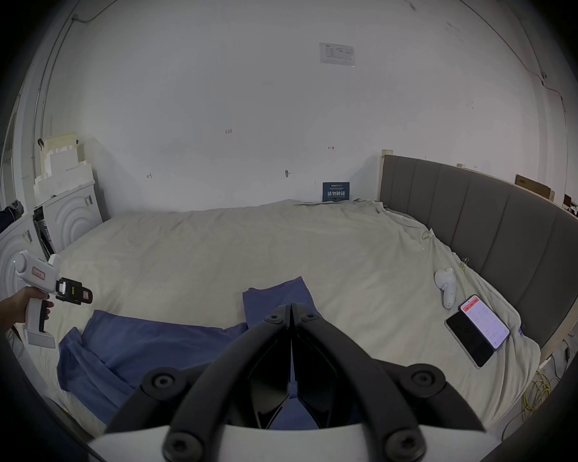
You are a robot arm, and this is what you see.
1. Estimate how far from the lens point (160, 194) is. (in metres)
1.09
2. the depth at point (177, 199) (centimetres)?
112
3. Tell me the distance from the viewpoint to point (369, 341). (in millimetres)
292
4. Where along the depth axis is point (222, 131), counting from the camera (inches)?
38
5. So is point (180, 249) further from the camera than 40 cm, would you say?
Yep.
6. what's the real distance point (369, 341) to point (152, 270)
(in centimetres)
65
